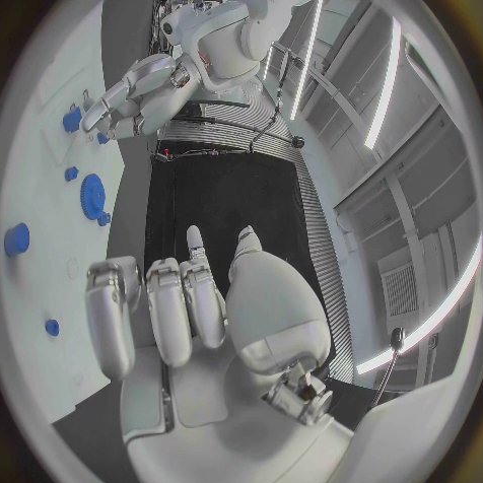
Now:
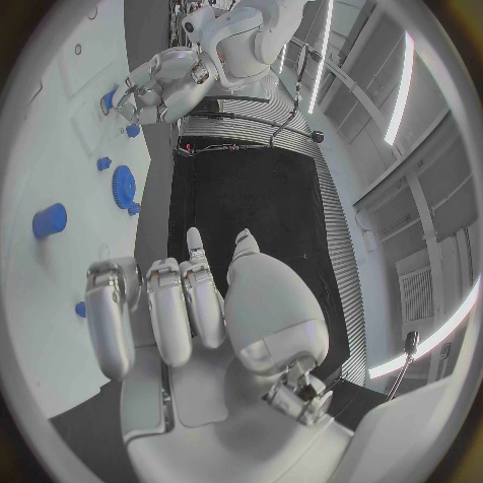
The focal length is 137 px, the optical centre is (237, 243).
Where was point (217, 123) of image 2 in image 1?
[198, 127]
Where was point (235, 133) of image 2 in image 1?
[216, 138]
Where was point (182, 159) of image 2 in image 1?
[160, 165]
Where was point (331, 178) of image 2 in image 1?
[311, 182]
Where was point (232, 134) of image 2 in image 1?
[213, 139]
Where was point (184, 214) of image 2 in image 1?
[163, 221]
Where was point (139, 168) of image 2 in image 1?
[110, 177]
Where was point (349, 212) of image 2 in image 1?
[330, 215]
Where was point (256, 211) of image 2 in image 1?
[236, 217]
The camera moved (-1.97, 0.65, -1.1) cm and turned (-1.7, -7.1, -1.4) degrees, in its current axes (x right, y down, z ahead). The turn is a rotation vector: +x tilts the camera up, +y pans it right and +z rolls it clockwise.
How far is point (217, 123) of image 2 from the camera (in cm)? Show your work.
In image 1: (198, 127)
Lens distortion: too large to triangulate
Estimated depth ≈ 110.7 cm
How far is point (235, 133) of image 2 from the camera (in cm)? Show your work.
In image 1: (216, 138)
Lens distortion: too large to triangulate
Estimated depth ≈ 110.4 cm
